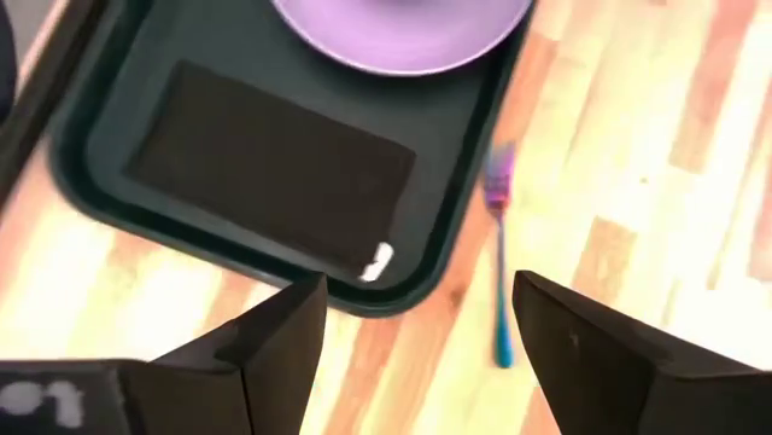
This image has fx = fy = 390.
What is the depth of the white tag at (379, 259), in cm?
34.6
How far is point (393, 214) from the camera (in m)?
0.347
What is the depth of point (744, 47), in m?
0.388
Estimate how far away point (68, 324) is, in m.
0.325
